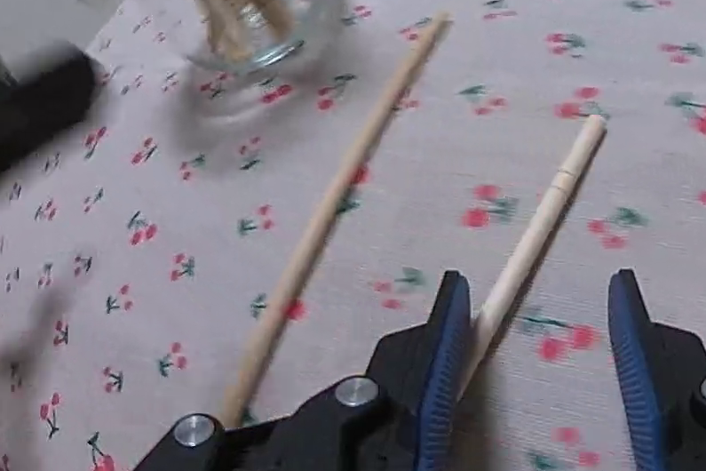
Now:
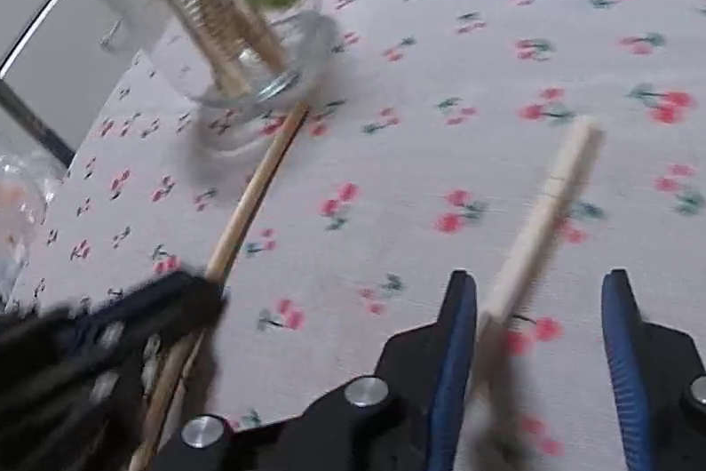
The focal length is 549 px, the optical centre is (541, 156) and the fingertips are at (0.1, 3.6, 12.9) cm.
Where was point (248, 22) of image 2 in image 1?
out of view
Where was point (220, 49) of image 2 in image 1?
[226, 7]
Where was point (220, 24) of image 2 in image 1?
out of view
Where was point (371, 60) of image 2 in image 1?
[386, 37]
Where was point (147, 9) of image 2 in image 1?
out of view
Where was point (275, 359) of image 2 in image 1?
[273, 352]
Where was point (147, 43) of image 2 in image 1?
out of view
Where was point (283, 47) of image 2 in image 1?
[290, 13]
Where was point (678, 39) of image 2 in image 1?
out of view
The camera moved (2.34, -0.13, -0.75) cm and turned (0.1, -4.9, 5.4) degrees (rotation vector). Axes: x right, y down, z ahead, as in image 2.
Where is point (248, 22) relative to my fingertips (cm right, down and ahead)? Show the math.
Match in image 1: out of view, so can't triangulate
Depth by eye ≈ 19.2 cm
Right of the camera ≈ -11.7 cm
Down from the camera ≈ -5.3 cm
From the fingertips = (right, down, depth) - fingertips = (-11.7, -5.3, 19.2) - (0.1, 3.6, 12.9) = (-11.8, -8.9, 6.3) cm
Between the fingers? no
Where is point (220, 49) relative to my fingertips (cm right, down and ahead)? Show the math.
Match in image 1: (226, 7)
Lens distortion: significant, but it mostly cancels in the depth
Without the rotation = (226, 7) rotated by (-0.1, 4.9, -5.4) degrees = (274, 41)
Disparity in x = 274 - 220 = 54 px
Pixels from centre = 274 - 541 = -267 px
Depth = (focal length * move right - pixels from centre * move ahead) / disparity = (549 * 2.34 - (-267) * (-0.75)) / 54 = (1284.66 - 200.25) / 54 = 1084.41 / 54 = 20.1 cm
Right of the camera ≈ -13.6 cm
Down from the camera ≈ -4.5 cm
From the fingertips = (right, down, depth) - fingertips = (-13.6, -4.5, 20.1) - (0.1, 3.6, 12.9) = (-13.7, -8.1, 7.2) cm
Between the fingers? no
